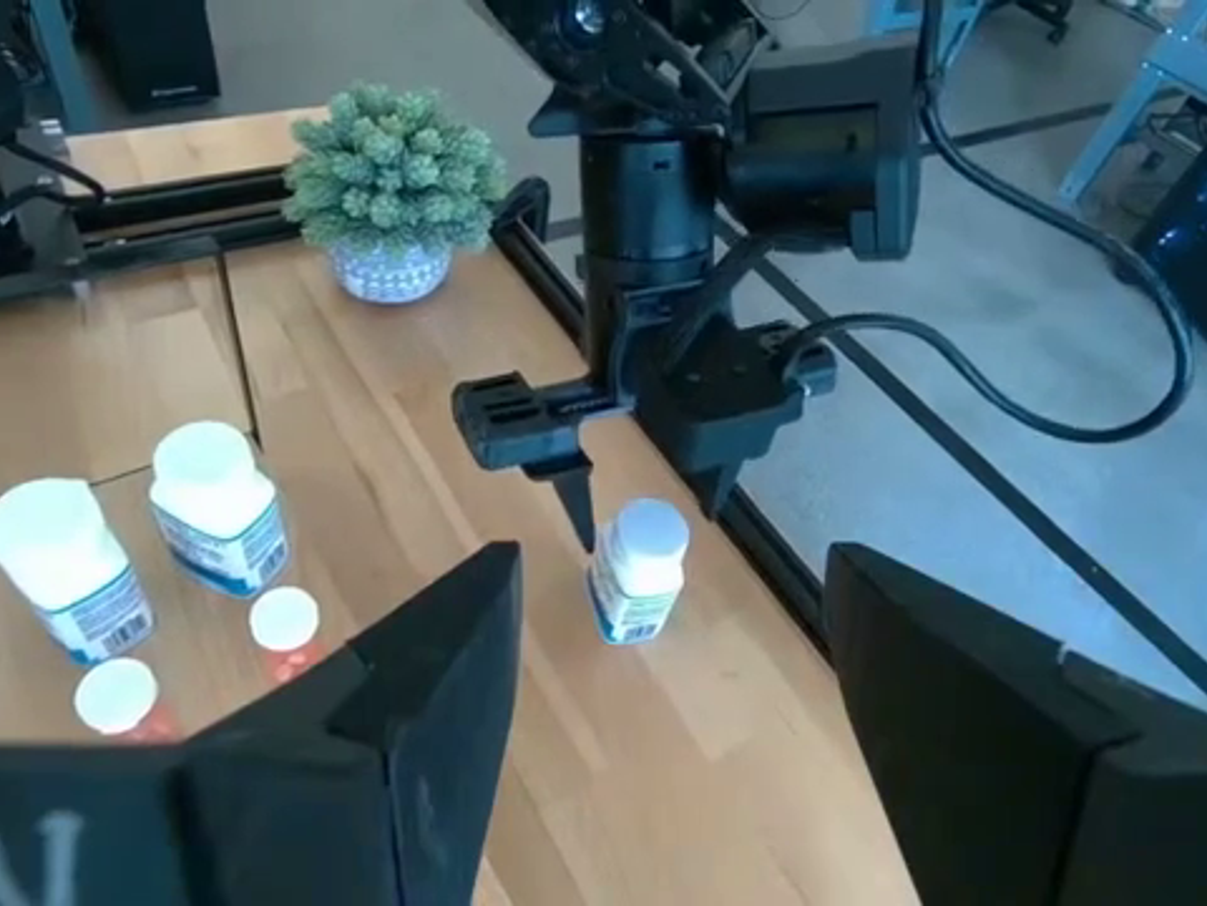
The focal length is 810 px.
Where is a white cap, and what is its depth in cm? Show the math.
Location: (116, 695)
Edge pixels: (100, 665), (131, 728)
Size in the image = sqrt((131 - 100)**2 + (728 - 665)**2) = 70 px
Real size ~ 2.7 cm
Distance = focal length * real size / size in the image = 810 * 2.7 / 70 = 31.2 cm
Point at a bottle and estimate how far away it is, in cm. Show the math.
Location: (217, 502)
Edge pixels: (165, 534), (273, 485)
Size in the image = sqrt((273 - 165)**2 + (534 - 485)**2) = 119 px
Real size ~ 5.5 cm
Distance = focal length * real size / size in the image = 810 * 5.5 / 119 = 37.4 cm
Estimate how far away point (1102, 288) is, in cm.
253.1
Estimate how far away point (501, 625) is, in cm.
9.3
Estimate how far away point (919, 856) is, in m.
0.082
